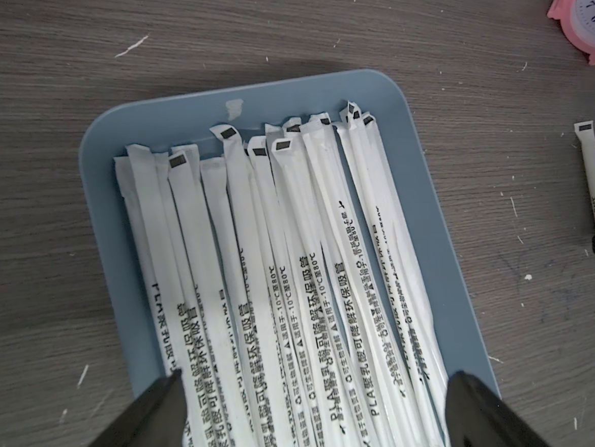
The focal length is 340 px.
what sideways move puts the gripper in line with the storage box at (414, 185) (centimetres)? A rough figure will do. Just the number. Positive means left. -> -7
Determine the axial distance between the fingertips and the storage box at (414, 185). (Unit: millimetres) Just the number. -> 151
